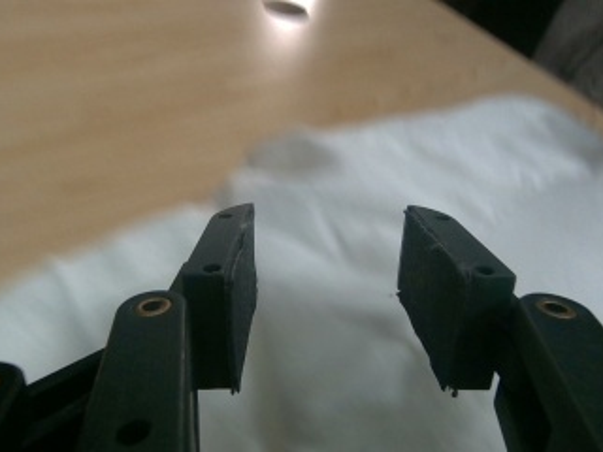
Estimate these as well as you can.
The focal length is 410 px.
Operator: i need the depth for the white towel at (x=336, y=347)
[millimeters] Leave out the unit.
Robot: 201
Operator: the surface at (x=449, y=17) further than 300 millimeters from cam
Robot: yes
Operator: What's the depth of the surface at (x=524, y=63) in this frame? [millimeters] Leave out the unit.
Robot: 494
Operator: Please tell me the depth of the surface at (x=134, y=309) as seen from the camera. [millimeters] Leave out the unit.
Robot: 70
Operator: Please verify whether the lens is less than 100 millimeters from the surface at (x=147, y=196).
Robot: no
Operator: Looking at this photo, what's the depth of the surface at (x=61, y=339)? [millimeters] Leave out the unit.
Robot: 176
